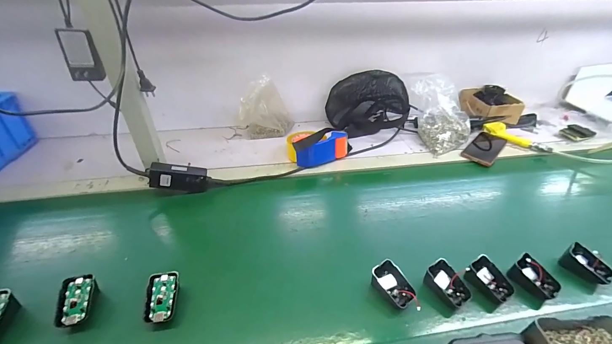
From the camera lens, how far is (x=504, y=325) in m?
0.419

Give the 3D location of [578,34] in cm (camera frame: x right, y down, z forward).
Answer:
(91.0, -46.0, 95.1)

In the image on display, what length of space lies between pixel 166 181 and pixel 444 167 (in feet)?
2.249

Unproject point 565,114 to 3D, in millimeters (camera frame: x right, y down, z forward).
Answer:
(924, -203, 1013)

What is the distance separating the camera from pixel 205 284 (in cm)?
70.3

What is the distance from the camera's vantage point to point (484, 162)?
0.758m

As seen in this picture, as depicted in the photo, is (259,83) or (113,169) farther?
(113,169)

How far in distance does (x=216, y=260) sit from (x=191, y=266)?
6.0 cm

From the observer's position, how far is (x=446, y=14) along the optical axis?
94.5 cm

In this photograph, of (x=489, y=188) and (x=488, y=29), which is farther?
(x=488, y=29)

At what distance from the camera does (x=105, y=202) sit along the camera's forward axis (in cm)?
65.2

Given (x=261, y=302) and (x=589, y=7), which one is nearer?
(x=261, y=302)

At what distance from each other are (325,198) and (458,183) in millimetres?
339

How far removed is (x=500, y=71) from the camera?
1.002m

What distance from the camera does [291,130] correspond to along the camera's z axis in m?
0.882

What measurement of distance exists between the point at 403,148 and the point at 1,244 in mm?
961

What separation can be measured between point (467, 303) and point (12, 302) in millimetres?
697

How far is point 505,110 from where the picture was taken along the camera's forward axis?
0.888 meters

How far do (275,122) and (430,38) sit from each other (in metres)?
0.626

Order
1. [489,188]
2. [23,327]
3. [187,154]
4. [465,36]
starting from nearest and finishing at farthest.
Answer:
[23,327] < [489,188] < [187,154] < [465,36]

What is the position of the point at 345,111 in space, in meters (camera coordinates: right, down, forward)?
(0.130, -0.198, 0.927)

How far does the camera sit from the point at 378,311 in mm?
457

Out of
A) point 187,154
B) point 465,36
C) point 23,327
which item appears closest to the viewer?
point 23,327
